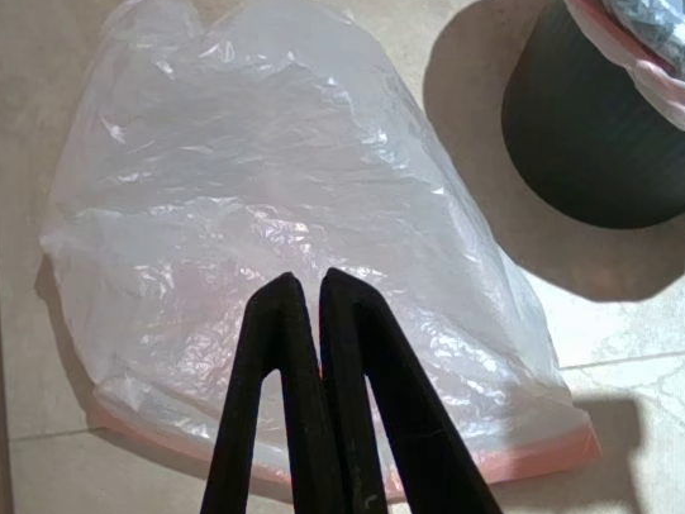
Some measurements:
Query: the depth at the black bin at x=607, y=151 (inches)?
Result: approx. 25.2 in
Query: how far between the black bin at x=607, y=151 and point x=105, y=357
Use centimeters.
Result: approx. 39.0 cm
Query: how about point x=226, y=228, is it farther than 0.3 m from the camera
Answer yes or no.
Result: yes
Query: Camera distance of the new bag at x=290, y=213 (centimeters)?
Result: approx. 57.2 cm
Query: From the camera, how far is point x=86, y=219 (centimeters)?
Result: approx. 54.4 cm
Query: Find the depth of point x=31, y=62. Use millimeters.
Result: approx. 746 mm
